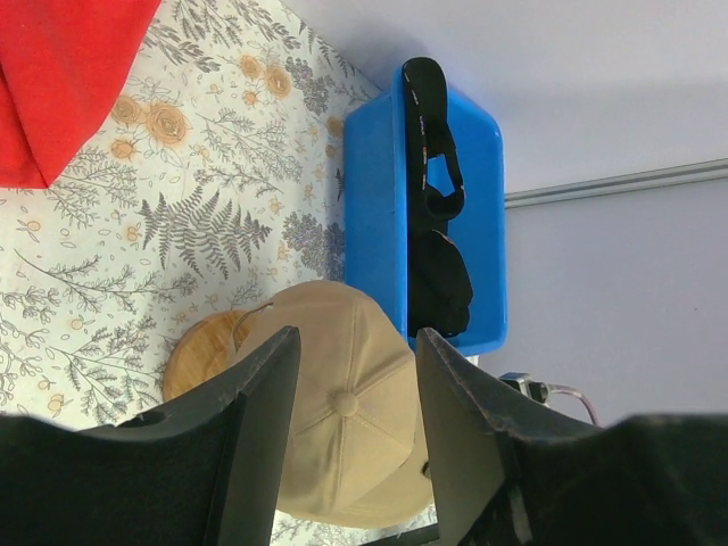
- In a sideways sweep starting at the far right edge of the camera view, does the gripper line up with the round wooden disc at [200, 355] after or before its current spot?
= after
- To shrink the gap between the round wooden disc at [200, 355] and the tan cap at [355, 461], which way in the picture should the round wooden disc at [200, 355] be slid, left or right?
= right
